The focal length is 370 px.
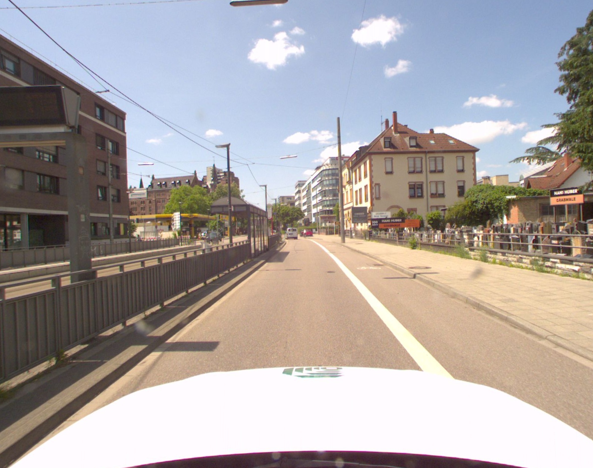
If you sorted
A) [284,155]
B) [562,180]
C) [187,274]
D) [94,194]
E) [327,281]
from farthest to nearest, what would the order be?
[562,180]
[94,194]
[284,155]
[327,281]
[187,274]

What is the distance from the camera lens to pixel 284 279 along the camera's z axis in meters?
11.2

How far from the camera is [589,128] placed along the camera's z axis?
11.1 m

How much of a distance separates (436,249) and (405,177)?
33.1 m

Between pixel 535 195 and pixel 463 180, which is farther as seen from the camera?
pixel 463 180

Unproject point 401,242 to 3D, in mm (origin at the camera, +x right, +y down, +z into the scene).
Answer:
(7133, 594, 24473)

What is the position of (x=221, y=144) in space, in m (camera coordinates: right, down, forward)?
(-2.77, -3.30, 13.81)

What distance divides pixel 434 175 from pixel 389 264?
38.6 m

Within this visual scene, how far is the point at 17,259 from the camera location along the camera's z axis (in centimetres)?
1805

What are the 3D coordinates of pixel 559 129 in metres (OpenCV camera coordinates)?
(9.69, -3.80, 13.14)

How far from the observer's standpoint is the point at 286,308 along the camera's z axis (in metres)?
7.05

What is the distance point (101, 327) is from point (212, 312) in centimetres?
219

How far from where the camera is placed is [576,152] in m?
12.1

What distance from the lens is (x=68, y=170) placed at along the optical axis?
4.74 m

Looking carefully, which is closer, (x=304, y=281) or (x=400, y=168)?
(x=304, y=281)

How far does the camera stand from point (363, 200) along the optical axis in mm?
53771

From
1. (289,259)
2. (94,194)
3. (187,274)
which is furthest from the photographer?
(94,194)

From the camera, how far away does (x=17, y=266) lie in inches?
705

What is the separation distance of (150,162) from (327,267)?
95.9 ft

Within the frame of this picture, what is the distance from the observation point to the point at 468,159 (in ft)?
162

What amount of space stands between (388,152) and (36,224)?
40526mm

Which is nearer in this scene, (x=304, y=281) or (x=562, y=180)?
(x=304, y=281)

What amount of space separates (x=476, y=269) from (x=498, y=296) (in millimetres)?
3989
